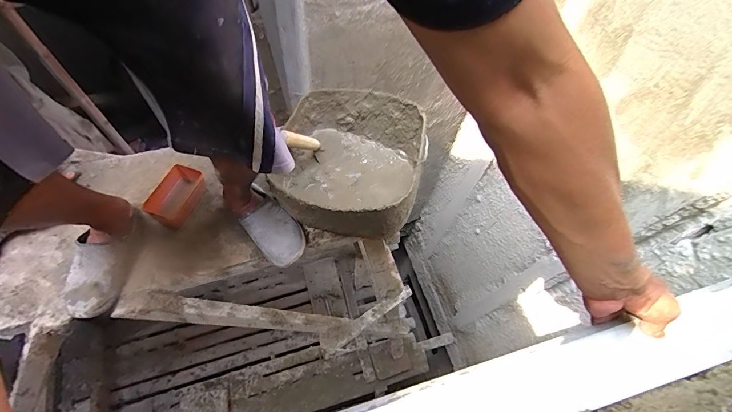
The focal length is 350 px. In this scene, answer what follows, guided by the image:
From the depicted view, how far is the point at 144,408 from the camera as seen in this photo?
177.2 centimetres

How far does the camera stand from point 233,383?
1870mm

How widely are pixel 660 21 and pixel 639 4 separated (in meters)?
0.075

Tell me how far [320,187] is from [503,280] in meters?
1.119

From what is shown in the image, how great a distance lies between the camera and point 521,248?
1414 millimetres

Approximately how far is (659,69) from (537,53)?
0.831m

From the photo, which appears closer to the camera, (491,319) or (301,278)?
(491,319)

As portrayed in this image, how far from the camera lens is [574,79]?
0.245 m

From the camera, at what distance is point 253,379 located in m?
1.900

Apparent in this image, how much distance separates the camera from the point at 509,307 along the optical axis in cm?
159.6

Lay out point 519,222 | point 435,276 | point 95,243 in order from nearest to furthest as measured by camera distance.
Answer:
1. point 95,243
2. point 519,222
3. point 435,276

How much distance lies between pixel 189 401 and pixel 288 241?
61.76 inches

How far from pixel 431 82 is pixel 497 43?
116.2 centimetres

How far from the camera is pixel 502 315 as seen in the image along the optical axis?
1.681m

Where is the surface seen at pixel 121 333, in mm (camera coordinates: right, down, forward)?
(-1350, 706, 1930)

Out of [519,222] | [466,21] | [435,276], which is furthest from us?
[435,276]

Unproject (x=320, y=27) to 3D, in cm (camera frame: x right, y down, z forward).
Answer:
(-13.0, -50.5, 98.5)

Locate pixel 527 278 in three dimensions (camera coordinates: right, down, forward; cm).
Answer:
(65.9, 29.5, 142.5)

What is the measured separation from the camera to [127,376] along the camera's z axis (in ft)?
6.047

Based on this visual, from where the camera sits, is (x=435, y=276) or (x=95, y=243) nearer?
(x=95, y=243)

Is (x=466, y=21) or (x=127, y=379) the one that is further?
(x=127, y=379)

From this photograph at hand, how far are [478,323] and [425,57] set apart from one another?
1.424m

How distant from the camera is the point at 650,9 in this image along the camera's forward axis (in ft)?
2.602
